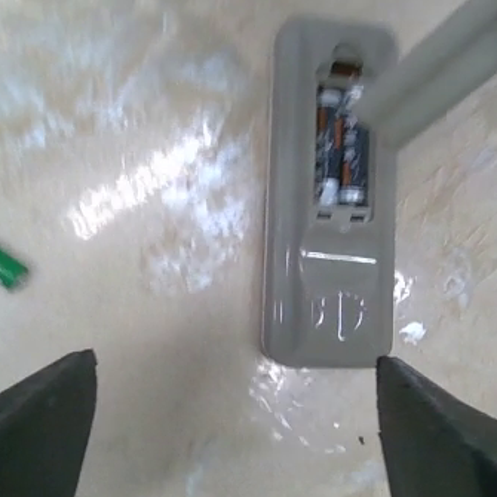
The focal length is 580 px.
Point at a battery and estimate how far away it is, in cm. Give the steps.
Pixel: (331, 122)
Edge pixels: (330, 88), (330, 205)
Apparent size = 205 - 88 = 117 px
True size: about 4.3 cm
Depth = focal length * true size / apparent size = 580 * 4.3 / 117 = 21.3 cm
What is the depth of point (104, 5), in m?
0.215
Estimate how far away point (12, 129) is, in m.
0.207
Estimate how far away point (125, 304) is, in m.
0.214
